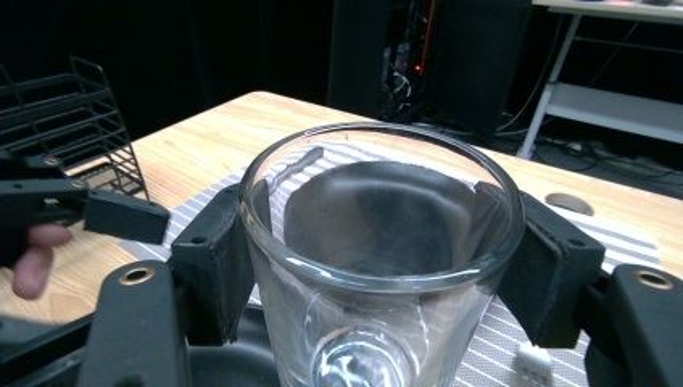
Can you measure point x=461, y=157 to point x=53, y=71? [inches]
Roughly 48.2 inches
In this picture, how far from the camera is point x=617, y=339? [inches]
Roughly 2.4 inches
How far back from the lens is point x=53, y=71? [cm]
Roughly 94.9 centimetres
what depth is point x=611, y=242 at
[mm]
Roughly 347 millimetres
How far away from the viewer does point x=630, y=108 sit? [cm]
Roughly 143.8 centimetres
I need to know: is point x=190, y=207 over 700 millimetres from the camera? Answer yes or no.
No
